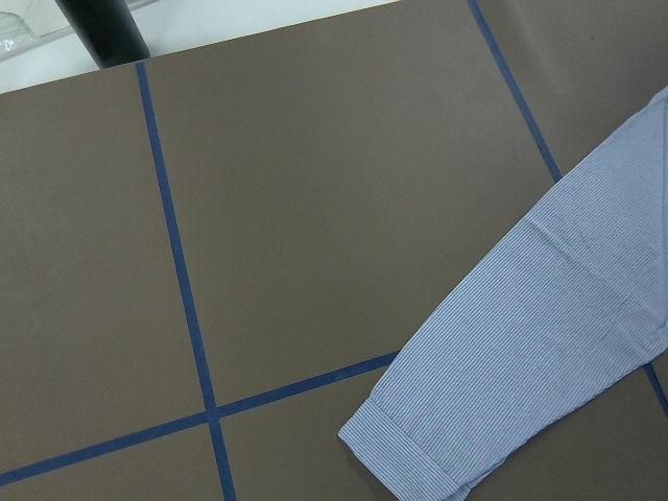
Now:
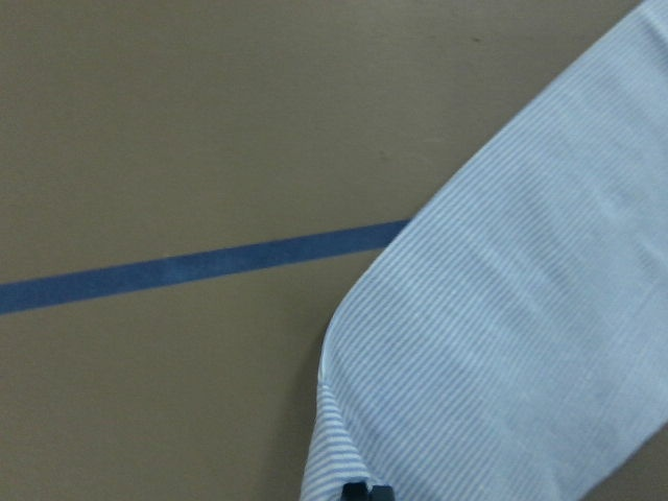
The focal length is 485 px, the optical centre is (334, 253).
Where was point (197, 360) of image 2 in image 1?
[349, 409]
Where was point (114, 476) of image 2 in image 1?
[324, 458]
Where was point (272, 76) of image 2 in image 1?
[363, 287]
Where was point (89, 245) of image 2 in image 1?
[304, 367]
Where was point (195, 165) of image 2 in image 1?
[338, 329]
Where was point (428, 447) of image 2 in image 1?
[454, 440]
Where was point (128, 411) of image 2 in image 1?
[326, 432]
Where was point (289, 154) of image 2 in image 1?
[375, 318]
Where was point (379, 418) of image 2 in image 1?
[429, 428]
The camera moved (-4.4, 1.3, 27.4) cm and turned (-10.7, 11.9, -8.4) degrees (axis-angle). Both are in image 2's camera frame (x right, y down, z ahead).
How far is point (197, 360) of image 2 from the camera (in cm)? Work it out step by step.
Same point in image 1: (349, 409)
Lens distortion: small
Without the rotation = (349, 409) rotated by (10.7, -11.9, 8.4) degrees = (233, 309)
Shift in y = 309 - 360 = -51 px
Pixels from centre = 309 - 253 = 56 px
Depth = (focal length * move down - pixels from centre * move ahead) / shift = (485 * 1.3 - 56 * 27.4) / (-51) = (630.5 - 1534.4) / (-51) = -903.9 / (-51) = 17.7 cm
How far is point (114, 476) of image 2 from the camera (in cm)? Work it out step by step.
Same point in image 1: (324, 458)
Lens distortion: small
Without the rotation = (324, 458) rotated by (10.7, -11.9, 8.4) degrees = (202, 352)
Shift in y = 352 - 476 = -124 px
Pixels from centre = 352 - 253 = 99 px
Depth = (focal length * move down - pixels from centre * move ahead) / shift = (485 * 1.3 - 99 * 27.4) / (-124) = (630.5 - 2712.6) / (-124) = -2082.1 / (-124) = 16.8 cm
